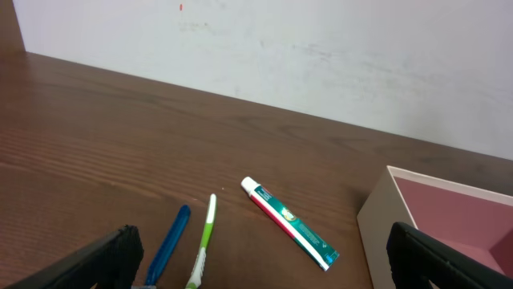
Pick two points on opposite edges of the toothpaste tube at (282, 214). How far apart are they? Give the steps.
Physical size: about 14.5 cm
Endpoints: (245, 178), (332, 263)
Size in pixels = sqrt((332 - 245)^2 + (263 - 178)^2) = 122 px
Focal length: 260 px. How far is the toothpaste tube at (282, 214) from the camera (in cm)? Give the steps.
Distance = focal length * physical size / size in pixels = 260 * 14.5 / 122 = 30.9 cm
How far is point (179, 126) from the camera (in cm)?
46.0
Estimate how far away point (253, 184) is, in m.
0.34
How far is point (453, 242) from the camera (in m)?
0.35
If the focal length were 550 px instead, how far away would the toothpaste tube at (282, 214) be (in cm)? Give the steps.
Distance = focal length * physical size / size in pixels = 550 * 14.5 / 122 = 65.4 cm
